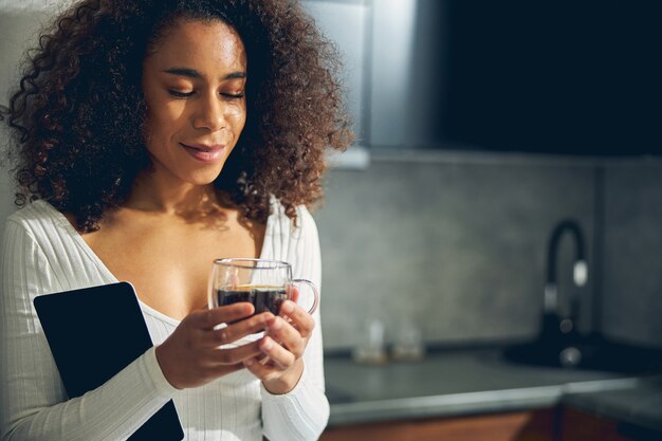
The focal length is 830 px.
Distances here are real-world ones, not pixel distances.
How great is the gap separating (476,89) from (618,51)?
1.57 ft

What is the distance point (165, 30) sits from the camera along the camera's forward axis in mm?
1231

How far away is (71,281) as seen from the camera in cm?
123

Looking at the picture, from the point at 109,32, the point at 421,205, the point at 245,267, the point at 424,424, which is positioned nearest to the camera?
the point at 245,267

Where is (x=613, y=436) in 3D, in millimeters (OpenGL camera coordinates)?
(731, -557, -2143)

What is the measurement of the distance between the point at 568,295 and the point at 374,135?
1.17 meters

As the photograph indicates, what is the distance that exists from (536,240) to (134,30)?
1976mm

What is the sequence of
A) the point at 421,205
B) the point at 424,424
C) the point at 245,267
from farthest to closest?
the point at 421,205 → the point at 424,424 → the point at 245,267

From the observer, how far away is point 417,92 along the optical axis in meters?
2.25

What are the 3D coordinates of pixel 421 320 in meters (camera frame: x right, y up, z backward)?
(0.30, -0.33, -2.75)

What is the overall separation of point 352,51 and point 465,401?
949mm

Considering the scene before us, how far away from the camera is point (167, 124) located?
1.23 metres

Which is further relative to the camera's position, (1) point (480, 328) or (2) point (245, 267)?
(1) point (480, 328)

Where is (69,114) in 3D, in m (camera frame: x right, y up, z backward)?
(-0.40, 0.16, -1.26)

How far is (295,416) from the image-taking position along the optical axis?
1298 mm

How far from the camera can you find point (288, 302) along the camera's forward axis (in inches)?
41.5

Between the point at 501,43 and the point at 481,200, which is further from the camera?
the point at 481,200

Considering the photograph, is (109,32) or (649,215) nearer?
(109,32)

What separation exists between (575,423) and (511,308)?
701 millimetres

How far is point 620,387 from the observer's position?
2.33 m

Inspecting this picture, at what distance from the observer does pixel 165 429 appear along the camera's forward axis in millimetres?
1237

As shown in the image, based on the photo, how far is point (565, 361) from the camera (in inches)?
101

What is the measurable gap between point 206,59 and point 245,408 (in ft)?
1.82
